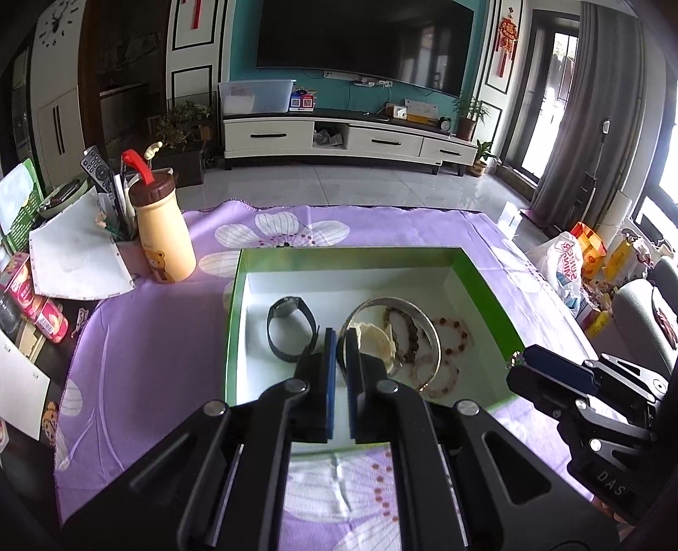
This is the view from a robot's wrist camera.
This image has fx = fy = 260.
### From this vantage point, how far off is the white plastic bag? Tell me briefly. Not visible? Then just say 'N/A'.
I'd estimate 82 cm.

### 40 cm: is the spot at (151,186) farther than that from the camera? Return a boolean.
false

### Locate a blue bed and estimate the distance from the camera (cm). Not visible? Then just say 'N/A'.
N/A

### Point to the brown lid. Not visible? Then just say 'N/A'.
(154,191)

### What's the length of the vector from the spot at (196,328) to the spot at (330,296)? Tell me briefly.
17 cm or so.

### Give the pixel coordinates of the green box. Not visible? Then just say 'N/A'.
(235,297)

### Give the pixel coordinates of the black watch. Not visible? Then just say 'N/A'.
(293,330)

